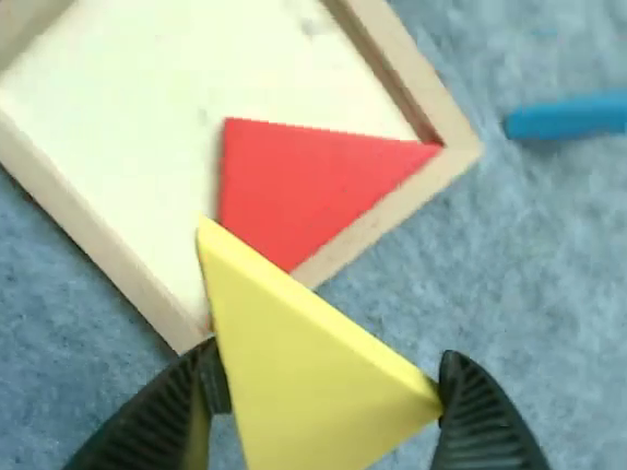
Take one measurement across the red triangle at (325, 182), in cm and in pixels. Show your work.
Physical size ≈ 3.7 cm
Opposite edges: (317, 251), (332, 131)
Size in the image = √((332 − 317)² + (251 − 131)²) = 121 px
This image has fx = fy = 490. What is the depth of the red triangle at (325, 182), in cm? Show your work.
Depth = focal length × physical size ÷ size in the image = 490 × 3.7 ÷ 121 = 15.0 cm
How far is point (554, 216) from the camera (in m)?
0.168
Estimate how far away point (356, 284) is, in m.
0.171
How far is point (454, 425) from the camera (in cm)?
9.3
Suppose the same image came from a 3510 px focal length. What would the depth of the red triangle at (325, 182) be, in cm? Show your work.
Depth = focal length × physical size ÷ size in the image = 3510 × 3.7 ÷ 121 = 107.3 cm
